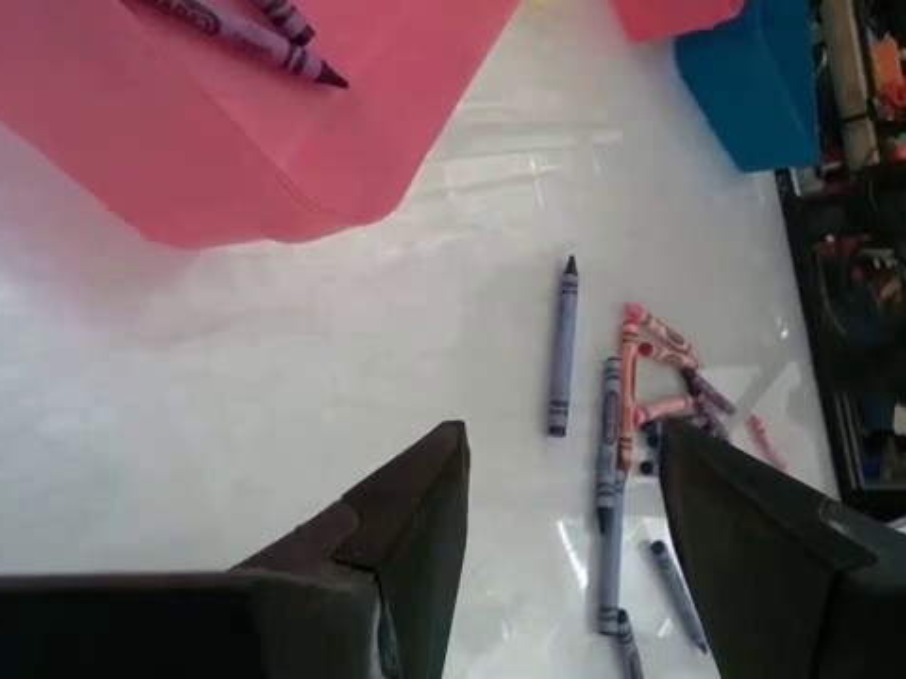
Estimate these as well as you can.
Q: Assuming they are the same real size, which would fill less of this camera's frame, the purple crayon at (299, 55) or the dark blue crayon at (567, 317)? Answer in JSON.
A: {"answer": "the dark blue crayon"}
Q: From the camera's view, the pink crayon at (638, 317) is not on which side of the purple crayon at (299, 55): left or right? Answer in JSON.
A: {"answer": "left"}
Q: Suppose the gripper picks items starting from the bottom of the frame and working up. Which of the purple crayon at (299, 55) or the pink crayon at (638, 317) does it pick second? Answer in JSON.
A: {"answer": "the purple crayon"}
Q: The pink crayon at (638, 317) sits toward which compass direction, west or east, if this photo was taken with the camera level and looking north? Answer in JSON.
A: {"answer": "east"}
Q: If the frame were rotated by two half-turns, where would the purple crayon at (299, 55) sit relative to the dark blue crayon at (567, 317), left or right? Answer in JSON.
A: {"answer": "left"}
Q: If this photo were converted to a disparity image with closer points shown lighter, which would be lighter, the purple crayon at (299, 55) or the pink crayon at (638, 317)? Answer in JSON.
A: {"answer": "the purple crayon"}
